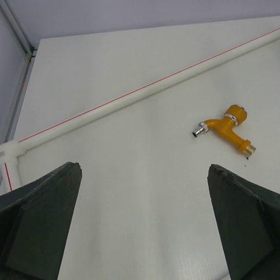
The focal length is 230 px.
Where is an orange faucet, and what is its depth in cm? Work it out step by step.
Position in the image: (227, 125)
Opposite edges: (224, 139), (238, 105)
Size in pixels = sqrt((238 - 224)^2 + (139 - 105)^2) = 37 px
Physical size ≈ 7.2 cm
Distance from the camera = focal length * physical size / size in pixels = 230 * 7.2 / 37 = 44.8 cm
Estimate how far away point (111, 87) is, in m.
0.53
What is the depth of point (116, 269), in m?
0.34
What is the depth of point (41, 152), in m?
0.45
